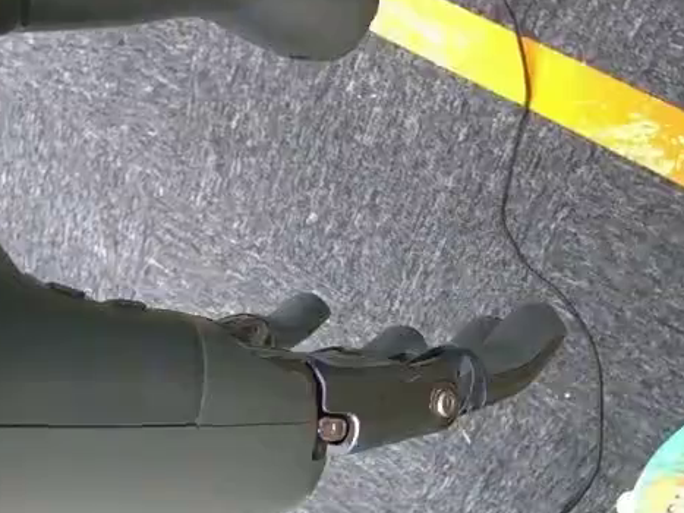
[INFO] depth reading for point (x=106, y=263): 1.019 m
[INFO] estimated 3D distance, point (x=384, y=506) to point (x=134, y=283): 0.507 m
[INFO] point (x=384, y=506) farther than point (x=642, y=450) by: 0.223 m
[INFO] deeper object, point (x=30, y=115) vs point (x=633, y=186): point (x=30, y=115)
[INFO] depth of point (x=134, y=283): 1.007 m
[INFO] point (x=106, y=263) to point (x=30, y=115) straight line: 0.249 m
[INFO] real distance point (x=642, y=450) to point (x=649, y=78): 0.413 m
